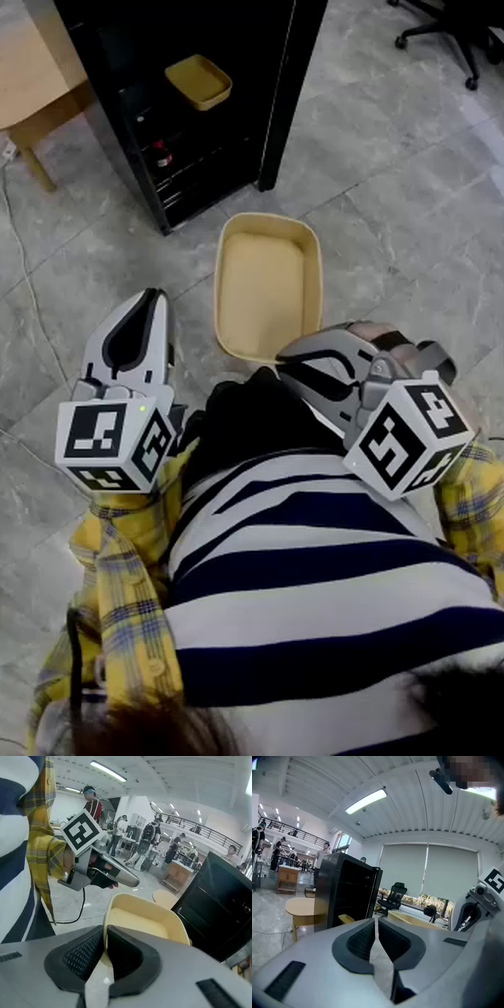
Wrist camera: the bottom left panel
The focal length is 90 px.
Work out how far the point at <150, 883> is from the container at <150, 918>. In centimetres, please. 257.7 centimetres.
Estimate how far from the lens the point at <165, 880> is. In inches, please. 113.5 inches.
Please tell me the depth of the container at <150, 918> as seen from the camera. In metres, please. 0.180 metres.
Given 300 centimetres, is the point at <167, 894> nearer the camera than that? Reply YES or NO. YES.
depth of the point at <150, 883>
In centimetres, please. 267.3 centimetres.
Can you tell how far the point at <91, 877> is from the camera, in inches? 8.0 inches.
